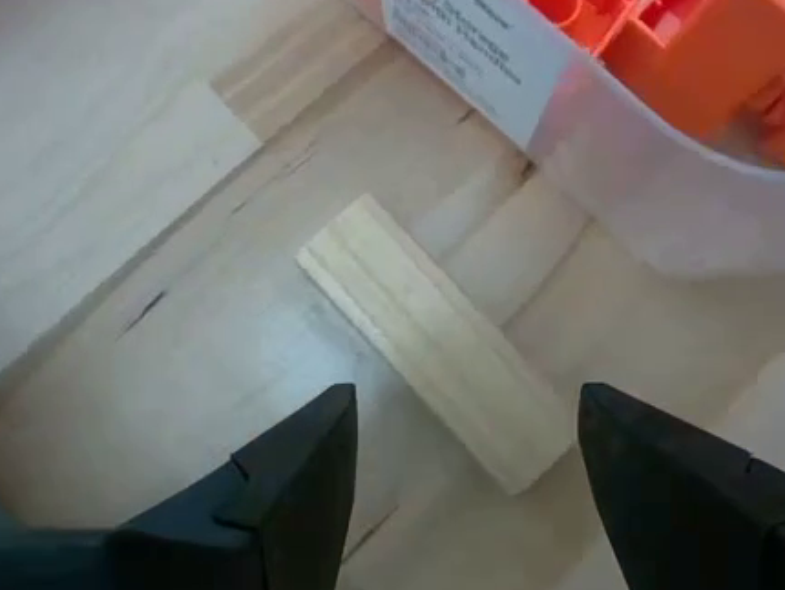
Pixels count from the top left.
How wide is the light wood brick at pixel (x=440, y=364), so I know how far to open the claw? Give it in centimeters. About 2.3 cm.
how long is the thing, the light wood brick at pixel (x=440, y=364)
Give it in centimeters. About 7.6 cm.
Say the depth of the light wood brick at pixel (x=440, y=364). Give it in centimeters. About 13.6 cm.
